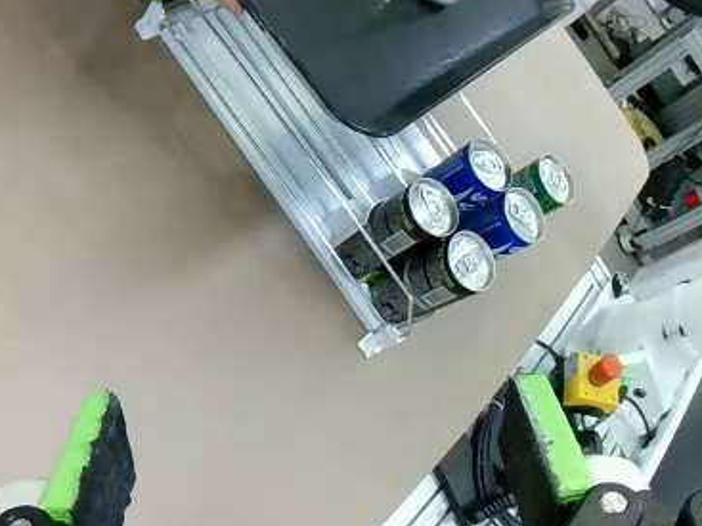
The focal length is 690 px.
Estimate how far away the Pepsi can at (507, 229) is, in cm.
60.1
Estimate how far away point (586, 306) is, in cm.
101.7
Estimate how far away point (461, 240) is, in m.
0.55
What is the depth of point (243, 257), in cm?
59.9
